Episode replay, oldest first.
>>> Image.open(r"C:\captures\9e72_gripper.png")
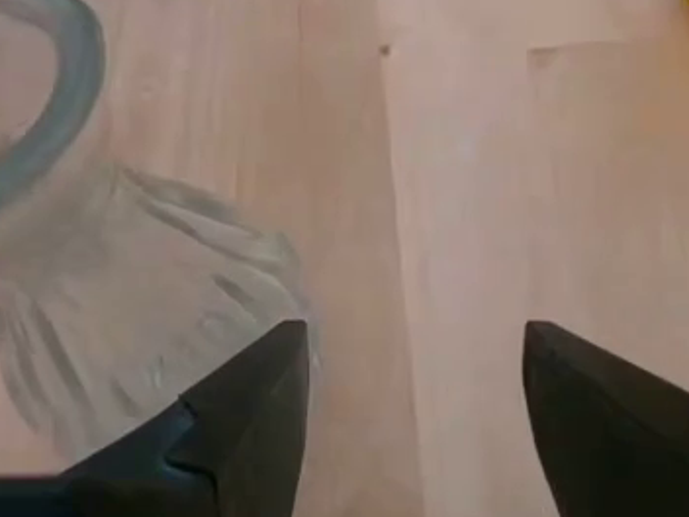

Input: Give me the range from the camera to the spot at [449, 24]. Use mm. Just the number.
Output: 213
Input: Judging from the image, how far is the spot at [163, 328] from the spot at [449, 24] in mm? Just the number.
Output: 136
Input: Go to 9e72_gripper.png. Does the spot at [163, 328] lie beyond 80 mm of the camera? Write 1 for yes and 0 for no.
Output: 1
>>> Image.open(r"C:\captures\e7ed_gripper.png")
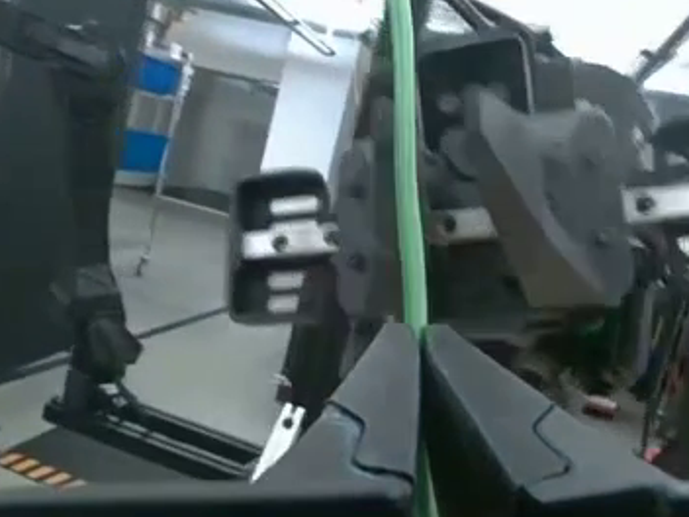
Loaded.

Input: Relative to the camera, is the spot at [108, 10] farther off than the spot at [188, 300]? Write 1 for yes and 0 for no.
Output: 0
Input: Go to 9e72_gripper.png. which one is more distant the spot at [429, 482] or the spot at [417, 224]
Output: spot at [417, 224]
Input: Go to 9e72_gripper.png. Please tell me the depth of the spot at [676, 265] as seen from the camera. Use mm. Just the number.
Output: 164
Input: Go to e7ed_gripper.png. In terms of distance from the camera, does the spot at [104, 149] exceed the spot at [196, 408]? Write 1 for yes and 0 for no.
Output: 0
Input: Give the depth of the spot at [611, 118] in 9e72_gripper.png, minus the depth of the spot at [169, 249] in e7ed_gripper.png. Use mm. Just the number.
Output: -4937
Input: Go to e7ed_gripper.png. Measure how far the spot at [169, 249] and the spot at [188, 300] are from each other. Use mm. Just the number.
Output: 1049
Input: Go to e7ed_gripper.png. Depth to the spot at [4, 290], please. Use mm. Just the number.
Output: 2472
